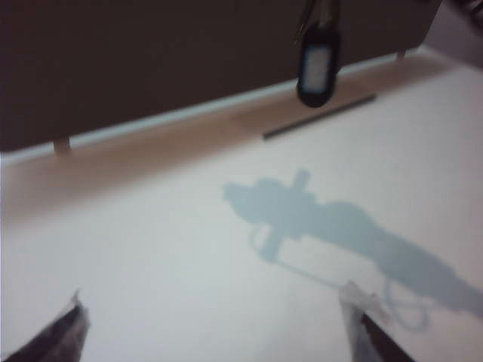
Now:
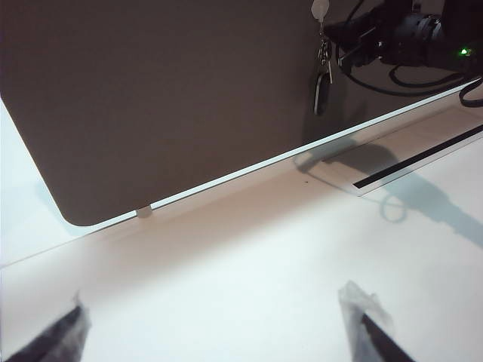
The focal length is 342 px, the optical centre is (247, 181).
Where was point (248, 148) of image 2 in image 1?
[169, 95]
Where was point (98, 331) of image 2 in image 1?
[17, 241]
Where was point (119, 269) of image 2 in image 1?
[37, 193]
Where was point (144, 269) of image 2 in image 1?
[63, 193]
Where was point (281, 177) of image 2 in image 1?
[199, 125]
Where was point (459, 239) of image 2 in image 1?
[337, 177]
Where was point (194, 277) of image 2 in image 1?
[113, 200]
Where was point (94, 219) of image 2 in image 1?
[10, 147]
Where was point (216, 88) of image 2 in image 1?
[139, 29]
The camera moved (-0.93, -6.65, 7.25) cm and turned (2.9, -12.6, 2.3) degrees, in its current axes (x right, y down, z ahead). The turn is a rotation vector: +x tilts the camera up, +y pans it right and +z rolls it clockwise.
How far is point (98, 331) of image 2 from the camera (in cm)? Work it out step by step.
In image 1: (17, 241)
Lens distortion: small
Without the rotation = (17, 241) rotated by (-2.9, 12.6, -2.3) degrees = (114, 258)
Shift in y = 258 − 331 = -73 px
Pixels from centre = 258 − 181 = 77 px
Depth = (focal length × move down − pixels from centre × move ahead) / shift = (342 × (-6.65) − 77 × 7.25) / (-73) = (-2274.3 − 558.25) / (-73) = -2832.55 / (-73) = 38.8 cm
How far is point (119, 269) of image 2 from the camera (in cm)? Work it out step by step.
In image 1: (37, 193)
Lens distortion: small
Without the rotation = (37, 193) rotated by (-2.9, 12.6, -2.3) degrees = (130, 215)
Shift in y = 215 − 269 = -54 px
Pixels from centre = 215 − 181 = 34 px
Depth = (focal length × move down − pixels from centre × move ahead) / shift = (342 × (-6.65) − 34 × 7.25) / (-54) = (-2274.3 − 246.5) / (-54) = -2520.8 / (-54) = 46.7 cm
